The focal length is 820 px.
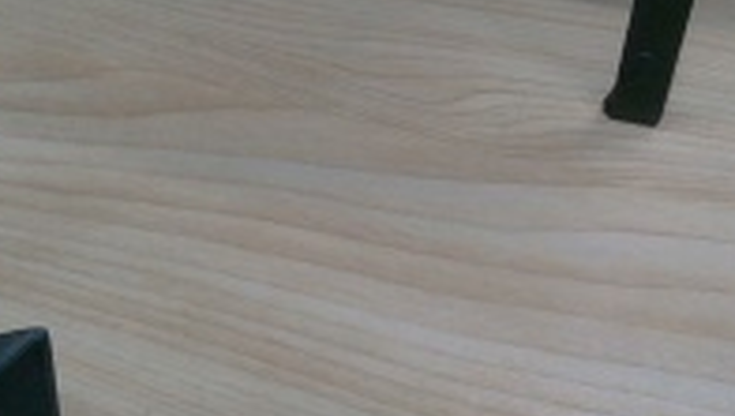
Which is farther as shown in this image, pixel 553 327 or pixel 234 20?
pixel 234 20

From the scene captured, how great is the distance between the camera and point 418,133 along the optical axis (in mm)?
215

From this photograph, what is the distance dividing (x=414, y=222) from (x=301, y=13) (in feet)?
0.35

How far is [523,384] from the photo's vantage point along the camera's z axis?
152mm

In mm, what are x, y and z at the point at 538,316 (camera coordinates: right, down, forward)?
(35, 22, 165)

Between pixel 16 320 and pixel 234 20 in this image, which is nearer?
pixel 16 320

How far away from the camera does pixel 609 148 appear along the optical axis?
0.21 m

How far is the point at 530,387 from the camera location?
151 mm

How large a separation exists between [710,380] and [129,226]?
12.9 centimetres

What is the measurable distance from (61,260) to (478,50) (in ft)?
0.43

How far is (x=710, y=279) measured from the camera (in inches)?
6.77

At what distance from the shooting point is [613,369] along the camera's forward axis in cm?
15.4

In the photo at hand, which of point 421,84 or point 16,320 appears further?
point 421,84

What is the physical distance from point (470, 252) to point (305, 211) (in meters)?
0.04

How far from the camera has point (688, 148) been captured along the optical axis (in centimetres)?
20.7

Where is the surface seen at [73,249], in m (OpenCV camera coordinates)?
(-0.066, 0.010, 0.184)

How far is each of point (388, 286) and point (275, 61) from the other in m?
0.10

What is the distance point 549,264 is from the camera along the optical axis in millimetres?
177

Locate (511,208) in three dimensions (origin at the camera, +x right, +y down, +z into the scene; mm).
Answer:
(34, 0, 192)

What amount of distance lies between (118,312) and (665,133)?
0.14 metres

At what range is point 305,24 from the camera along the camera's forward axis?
0.26m
